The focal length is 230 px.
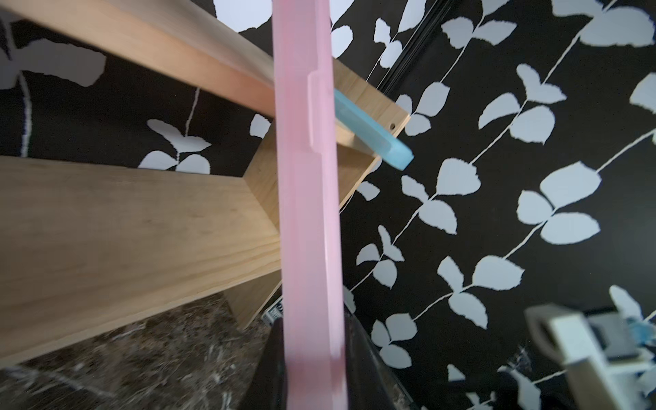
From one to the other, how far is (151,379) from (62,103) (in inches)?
15.51

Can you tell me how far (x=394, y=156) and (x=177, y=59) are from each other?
0.612 ft

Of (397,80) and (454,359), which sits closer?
(454,359)

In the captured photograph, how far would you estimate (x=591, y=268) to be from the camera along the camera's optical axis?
46.8 centimetres

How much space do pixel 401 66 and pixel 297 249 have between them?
0.782 metres

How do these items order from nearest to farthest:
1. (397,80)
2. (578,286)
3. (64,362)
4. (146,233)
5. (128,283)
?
(128,283) < (146,233) < (64,362) < (578,286) < (397,80)

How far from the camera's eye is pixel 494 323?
55.9 centimetres

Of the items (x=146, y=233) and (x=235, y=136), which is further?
(x=235, y=136)

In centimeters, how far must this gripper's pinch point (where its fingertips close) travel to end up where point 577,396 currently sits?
22.1

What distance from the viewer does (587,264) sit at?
47.2cm

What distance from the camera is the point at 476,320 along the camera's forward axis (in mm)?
580

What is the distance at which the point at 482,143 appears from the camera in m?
0.583

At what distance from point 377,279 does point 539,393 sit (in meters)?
0.413

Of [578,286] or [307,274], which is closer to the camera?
[307,274]

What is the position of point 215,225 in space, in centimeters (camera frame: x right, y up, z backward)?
(-15.4, -3.5, -33.2)

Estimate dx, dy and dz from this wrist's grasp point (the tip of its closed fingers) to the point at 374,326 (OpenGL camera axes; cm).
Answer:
(16.9, -33.1, -64.0)

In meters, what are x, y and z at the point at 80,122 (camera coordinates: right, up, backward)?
(-0.369, 0.109, -0.349)

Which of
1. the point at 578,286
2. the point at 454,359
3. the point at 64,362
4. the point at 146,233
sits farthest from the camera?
the point at 454,359

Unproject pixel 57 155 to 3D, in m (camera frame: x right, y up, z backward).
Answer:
(-0.415, 0.064, -0.358)

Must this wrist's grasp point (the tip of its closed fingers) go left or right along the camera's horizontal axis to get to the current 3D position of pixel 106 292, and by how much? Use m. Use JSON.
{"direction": "left", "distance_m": 0.190}

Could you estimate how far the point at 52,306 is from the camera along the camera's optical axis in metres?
0.176

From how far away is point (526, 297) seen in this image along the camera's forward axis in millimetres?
526

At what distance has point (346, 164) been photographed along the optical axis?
1.093 feet

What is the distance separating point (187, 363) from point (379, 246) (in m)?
0.551

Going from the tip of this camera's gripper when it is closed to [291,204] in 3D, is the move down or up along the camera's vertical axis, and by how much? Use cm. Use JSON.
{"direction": "up", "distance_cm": 4.9}

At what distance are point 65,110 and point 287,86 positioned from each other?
0.450m

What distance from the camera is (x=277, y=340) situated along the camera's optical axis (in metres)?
0.079
